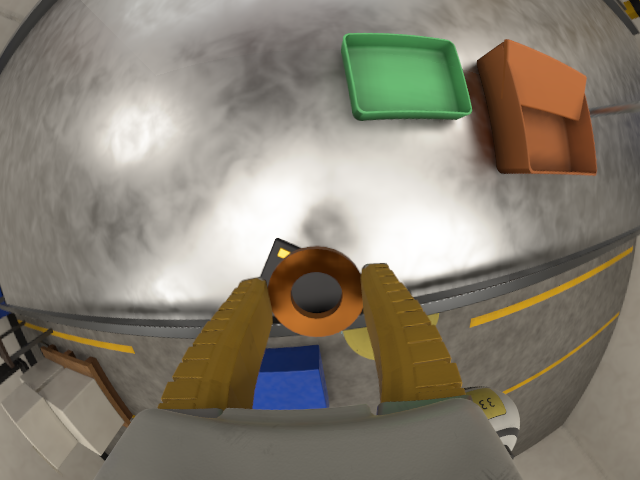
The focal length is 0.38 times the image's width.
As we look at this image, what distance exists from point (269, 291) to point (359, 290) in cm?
6.2

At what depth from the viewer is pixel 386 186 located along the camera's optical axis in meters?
0.283

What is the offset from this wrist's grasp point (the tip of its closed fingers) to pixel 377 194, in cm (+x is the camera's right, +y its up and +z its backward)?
(7.3, 9.1, -12.0)

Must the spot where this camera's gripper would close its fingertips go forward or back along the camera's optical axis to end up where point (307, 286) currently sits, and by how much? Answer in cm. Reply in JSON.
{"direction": "forward", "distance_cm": 13.2}

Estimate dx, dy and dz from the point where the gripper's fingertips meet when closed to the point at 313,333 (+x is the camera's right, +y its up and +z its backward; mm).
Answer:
(-2, -33, -6)

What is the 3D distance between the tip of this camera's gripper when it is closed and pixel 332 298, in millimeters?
142

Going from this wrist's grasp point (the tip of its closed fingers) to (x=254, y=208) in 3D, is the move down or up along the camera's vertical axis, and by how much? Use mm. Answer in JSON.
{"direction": "up", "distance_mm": 74}

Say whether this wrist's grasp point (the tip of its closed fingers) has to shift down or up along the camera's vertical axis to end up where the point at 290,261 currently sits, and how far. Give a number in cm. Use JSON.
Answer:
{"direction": "up", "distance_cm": 2.2}

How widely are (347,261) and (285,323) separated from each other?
6.4cm

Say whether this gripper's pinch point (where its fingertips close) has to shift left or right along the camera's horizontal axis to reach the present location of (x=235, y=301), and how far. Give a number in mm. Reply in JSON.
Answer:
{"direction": "left", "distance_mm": 44}

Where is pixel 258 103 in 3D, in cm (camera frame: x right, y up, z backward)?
(-7.6, 16.8, -26.0)

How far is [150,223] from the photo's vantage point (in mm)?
290

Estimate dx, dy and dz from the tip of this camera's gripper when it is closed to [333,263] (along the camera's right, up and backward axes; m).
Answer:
(0.012, 0.020, 0.006)

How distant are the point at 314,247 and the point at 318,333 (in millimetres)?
65

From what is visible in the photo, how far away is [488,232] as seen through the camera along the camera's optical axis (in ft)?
0.967

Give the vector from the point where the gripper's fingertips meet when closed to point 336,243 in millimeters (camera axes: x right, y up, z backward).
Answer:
(23, 32, -133)

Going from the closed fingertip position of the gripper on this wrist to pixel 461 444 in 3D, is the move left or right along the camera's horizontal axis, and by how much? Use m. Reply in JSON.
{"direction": "right", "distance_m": 0.028}

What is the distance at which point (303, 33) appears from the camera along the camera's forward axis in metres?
0.238

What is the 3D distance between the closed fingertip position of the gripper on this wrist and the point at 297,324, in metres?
0.029

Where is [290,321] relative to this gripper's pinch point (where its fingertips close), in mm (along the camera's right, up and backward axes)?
(-18, -23, -4)
